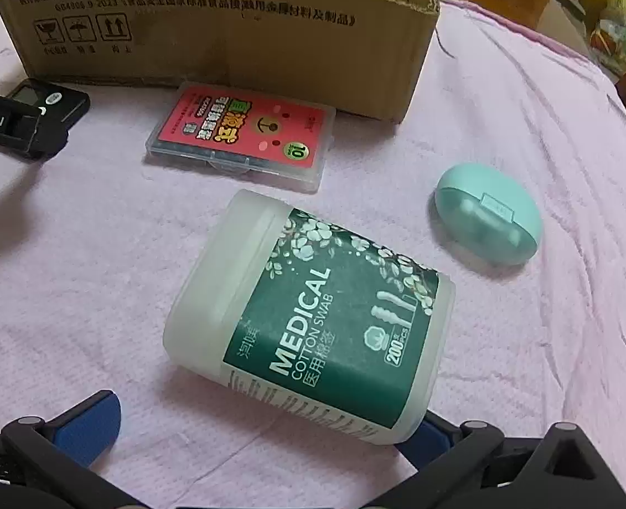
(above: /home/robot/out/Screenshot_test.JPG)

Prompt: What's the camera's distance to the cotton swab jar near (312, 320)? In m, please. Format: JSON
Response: {"result_m": 0.117}

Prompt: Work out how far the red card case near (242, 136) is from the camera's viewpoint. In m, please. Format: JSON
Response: {"result_m": 0.193}

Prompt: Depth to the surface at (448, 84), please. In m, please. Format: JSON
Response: {"result_m": 0.257}

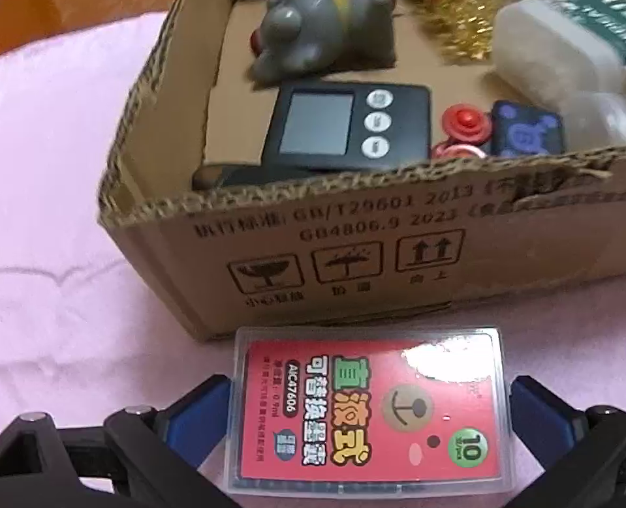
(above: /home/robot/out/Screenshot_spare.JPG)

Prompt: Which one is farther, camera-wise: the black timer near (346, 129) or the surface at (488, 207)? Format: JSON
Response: {"result": "black timer near (346, 129)"}

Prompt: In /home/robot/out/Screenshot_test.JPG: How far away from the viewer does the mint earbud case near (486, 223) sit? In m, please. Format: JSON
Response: {"result_m": 0.178}

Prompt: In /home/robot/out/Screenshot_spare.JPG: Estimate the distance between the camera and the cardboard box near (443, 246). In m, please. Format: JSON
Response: {"result_m": 0.137}

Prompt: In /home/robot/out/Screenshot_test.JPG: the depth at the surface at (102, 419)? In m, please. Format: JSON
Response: {"result_m": 0.104}

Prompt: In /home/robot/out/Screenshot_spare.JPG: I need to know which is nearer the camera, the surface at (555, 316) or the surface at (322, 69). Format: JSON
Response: {"result": "surface at (555, 316)"}

